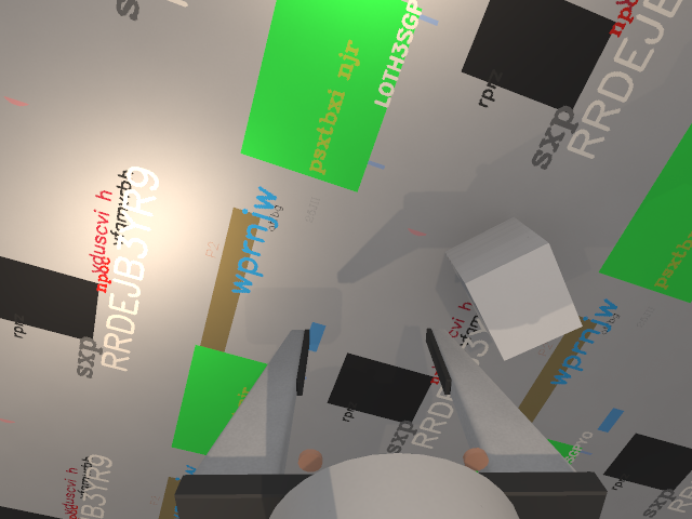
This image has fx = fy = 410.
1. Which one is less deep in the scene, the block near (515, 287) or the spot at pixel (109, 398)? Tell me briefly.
Closer: the block near (515, 287)
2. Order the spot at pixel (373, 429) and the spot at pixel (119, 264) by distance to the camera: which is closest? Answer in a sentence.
That's the spot at pixel (119, 264).
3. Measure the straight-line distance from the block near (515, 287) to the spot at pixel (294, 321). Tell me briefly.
Somewhere around 10.6 centimeters.
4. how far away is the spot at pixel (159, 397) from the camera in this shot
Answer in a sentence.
That's 22.6 centimeters.
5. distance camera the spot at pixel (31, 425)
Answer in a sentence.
The camera is 23.2 centimeters from the spot at pixel (31, 425).
